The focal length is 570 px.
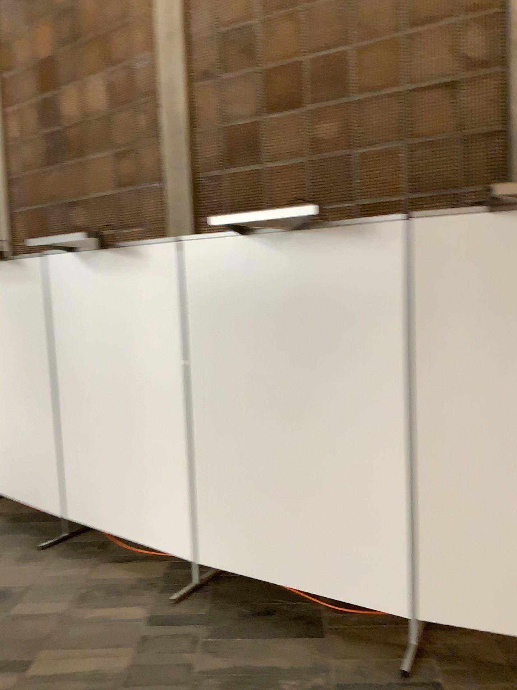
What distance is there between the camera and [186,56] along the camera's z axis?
10.8 feet

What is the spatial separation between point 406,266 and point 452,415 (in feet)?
2.19

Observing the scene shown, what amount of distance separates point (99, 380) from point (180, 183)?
1.31 metres

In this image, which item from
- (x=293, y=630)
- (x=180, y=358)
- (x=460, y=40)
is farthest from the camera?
(x=180, y=358)

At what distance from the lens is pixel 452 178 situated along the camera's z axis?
8.71 ft

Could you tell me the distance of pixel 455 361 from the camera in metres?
2.44

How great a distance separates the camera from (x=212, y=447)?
10.2 feet

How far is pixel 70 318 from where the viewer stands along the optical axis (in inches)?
146

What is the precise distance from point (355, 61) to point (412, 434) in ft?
5.95

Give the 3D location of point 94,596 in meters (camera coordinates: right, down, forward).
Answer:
(-0.90, 1.43, 3.16)

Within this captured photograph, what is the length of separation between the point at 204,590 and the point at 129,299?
1700mm

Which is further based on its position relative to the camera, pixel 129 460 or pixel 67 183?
pixel 67 183

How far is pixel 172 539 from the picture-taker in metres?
3.33

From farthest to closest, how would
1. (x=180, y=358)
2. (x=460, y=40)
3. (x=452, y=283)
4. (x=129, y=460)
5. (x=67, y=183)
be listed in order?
(x=67, y=183) > (x=129, y=460) > (x=180, y=358) > (x=460, y=40) > (x=452, y=283)

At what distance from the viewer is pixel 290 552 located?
2.91m

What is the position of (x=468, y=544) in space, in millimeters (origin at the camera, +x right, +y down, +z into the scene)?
(920, 901, 2492)

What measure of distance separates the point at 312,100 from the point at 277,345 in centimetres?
128

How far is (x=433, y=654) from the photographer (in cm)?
256

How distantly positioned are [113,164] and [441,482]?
277 centimetres

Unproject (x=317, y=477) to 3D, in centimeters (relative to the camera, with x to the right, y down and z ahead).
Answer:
(29, 68, 279)

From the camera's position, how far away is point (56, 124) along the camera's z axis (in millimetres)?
4035

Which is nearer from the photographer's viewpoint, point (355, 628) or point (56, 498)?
point (355, 628)

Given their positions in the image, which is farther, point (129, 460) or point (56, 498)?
point (56, 498)
